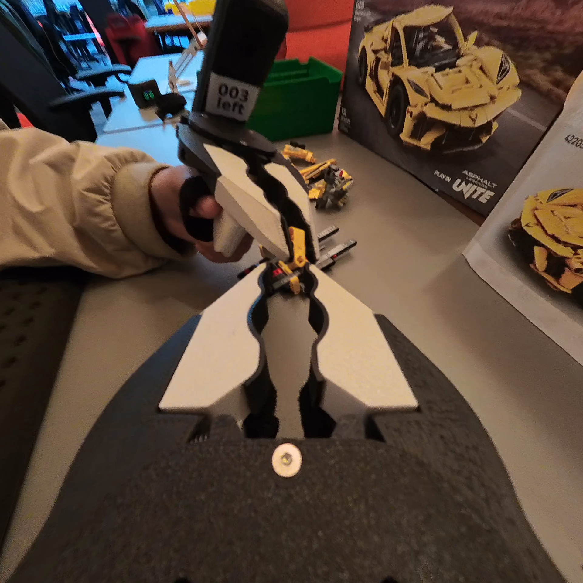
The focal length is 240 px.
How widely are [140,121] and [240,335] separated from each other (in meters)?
0.855

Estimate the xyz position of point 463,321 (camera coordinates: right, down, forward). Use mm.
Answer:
(167, 29, 238)

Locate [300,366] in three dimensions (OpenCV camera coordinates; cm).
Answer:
(0.8, 6.7, 21.8)

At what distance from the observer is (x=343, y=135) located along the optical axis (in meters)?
0.540

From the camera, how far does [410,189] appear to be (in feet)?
1.288

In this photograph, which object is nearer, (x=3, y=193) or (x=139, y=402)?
(x=139, y=402)

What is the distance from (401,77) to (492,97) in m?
0.153

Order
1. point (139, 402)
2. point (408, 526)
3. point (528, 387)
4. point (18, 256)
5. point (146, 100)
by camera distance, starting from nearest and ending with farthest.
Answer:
point (408, 526) < point (139, 402) < point (528, 387) < point (18, 256) < point (146, 100)

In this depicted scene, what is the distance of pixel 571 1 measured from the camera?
21.2cm

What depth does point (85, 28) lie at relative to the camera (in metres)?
3.865

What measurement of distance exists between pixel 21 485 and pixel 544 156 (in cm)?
46.8

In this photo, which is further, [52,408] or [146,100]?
[146,100]

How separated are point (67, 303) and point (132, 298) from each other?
0.203 ft

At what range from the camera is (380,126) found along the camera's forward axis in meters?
0.440

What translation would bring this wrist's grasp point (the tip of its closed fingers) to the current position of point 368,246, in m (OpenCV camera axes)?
(0.100, -0.043, 0.161)

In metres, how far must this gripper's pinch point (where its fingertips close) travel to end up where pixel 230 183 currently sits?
0.060

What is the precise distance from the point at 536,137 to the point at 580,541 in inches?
13.55

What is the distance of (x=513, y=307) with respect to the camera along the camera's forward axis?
245 millimetres

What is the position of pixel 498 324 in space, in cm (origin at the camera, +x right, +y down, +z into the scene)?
(19.8, 3.2, 23.4)

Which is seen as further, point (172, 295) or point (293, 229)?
point (172, 295)

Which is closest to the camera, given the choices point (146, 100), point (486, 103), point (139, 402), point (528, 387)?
point (139, 402)

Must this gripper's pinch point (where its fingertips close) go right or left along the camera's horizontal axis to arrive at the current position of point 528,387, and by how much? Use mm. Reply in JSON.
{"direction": "right", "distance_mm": 192}

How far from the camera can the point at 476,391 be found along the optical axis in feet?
0.649

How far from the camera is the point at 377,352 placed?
7.9cm

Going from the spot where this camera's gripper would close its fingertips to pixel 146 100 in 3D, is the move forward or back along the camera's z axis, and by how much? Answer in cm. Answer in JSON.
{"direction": "forward", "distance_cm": 58.8}

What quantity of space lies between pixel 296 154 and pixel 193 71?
958 mm

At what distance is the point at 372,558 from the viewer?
3.8 cm
